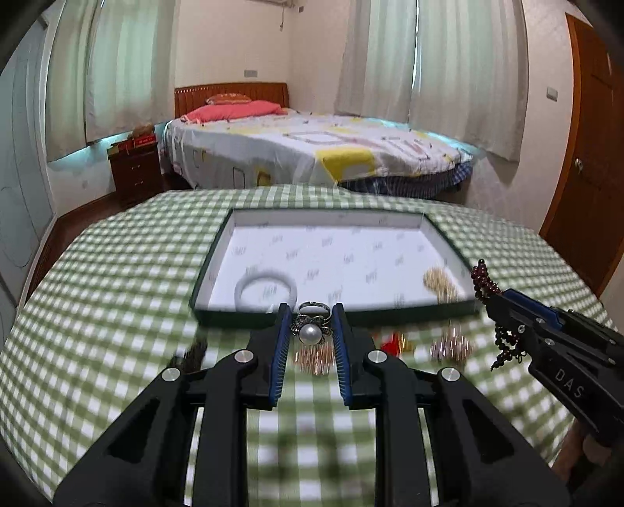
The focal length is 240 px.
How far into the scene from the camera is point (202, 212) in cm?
41.3

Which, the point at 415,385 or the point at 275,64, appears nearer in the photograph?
the point at 415,385

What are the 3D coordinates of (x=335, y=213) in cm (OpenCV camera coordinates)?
(3.7, -6.1, 37.6)

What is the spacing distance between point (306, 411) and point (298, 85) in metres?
2.94

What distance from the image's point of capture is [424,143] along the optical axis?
1.17 metres

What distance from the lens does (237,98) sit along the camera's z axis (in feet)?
5.90

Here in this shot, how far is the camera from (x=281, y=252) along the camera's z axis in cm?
32.3

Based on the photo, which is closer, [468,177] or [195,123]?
[468,177]

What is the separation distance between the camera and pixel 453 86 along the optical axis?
3.693 feet

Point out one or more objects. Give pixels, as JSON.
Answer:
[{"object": "pearl ring", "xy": [311, 330]}, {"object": "bench", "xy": [97, 312]}, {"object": "gold chain", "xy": [440, 284]}, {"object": "white bangle", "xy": [265, 288]}]

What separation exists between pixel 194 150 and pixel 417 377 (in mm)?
1427

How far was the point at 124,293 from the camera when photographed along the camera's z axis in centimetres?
23.5

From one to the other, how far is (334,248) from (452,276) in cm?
17.6

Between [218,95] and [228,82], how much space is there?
1.236 ft

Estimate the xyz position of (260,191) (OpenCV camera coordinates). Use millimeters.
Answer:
(-109, -128, 494)

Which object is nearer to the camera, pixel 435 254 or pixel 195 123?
pixel 435 254

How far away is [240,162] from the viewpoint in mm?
797

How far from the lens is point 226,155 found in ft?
2.83
